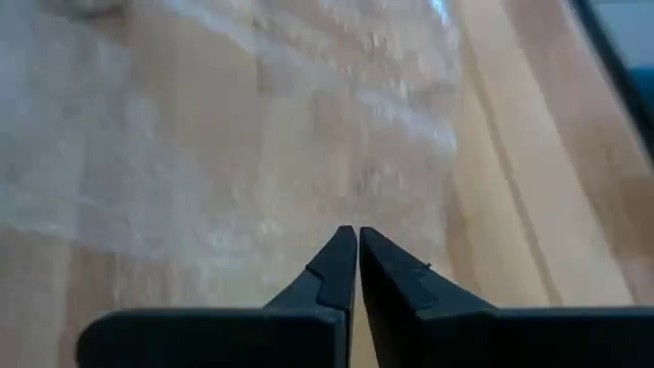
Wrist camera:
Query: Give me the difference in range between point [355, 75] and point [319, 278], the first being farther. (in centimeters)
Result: 12.9 centimeters
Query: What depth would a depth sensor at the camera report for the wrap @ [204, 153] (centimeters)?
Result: 17.3 centimeters
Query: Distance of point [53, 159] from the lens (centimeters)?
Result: 16.5 centimeters
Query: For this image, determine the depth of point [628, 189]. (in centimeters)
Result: 18.7 centimeters
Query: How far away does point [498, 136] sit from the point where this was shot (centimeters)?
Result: 19.2 centimeters
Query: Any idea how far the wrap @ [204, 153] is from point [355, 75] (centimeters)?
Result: 9.8 centimeters
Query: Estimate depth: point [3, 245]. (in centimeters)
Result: 14.9 centimeters
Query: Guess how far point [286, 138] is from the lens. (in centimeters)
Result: 18.0 centimeters
